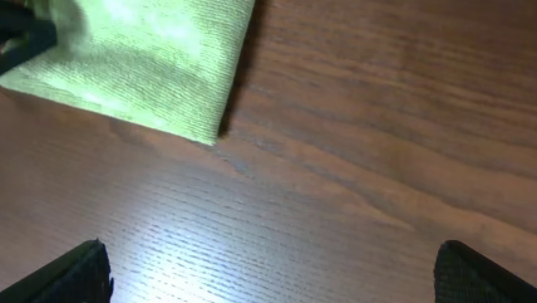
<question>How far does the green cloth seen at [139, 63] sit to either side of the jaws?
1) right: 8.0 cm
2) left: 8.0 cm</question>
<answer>2)</answer>
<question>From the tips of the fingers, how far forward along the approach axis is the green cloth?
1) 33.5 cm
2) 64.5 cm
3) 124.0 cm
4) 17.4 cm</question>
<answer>4)</answer>
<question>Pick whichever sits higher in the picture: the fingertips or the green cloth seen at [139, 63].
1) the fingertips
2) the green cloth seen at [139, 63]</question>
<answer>2)</answer>
